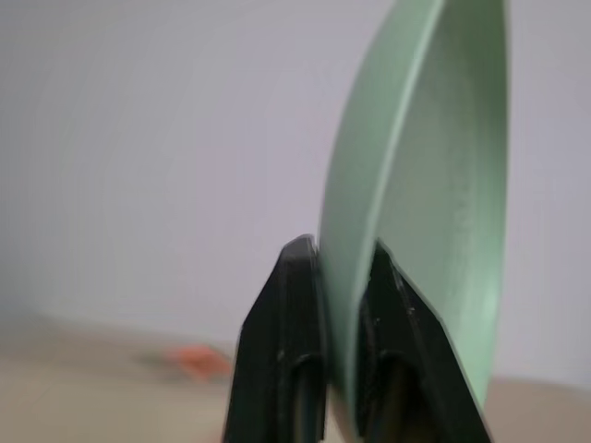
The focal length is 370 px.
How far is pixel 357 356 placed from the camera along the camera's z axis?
6.4cm

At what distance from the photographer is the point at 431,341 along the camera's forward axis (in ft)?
0.203

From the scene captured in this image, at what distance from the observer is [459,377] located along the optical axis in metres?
0.060

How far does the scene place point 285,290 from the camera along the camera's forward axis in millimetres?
67

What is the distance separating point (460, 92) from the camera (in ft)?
0.504

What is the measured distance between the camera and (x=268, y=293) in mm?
68

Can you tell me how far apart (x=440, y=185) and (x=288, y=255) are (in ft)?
0.374

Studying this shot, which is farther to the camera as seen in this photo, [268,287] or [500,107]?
[500,107]

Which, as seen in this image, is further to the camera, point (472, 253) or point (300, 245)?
point (472, 253)

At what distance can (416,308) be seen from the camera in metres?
0.065

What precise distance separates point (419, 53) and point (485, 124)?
0.133m

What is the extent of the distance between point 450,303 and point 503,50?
12.2 cm

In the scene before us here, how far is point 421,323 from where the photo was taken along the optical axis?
0.063 m

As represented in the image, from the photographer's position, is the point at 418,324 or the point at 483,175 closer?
the point at 418,324

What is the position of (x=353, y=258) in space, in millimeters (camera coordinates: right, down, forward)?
(11, 7, 65)

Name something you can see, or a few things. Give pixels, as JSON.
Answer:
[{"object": "green plate", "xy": [434, 175]}]

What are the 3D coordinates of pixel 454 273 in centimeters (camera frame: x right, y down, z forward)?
(8.6, 2.8, 19.0)

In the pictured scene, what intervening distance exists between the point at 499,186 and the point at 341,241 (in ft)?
0.552
